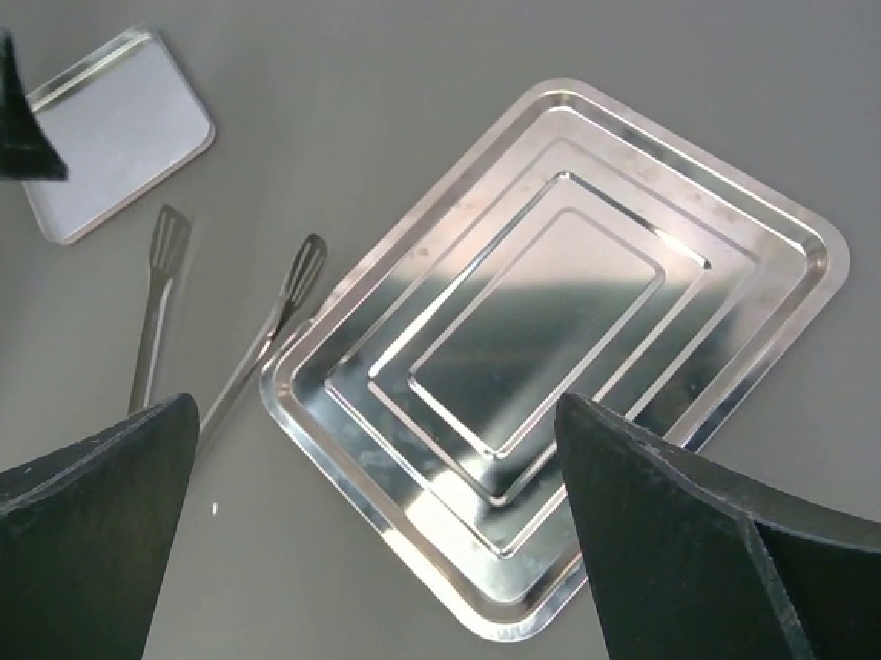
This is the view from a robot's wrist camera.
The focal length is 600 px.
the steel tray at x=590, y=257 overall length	13.7 in.
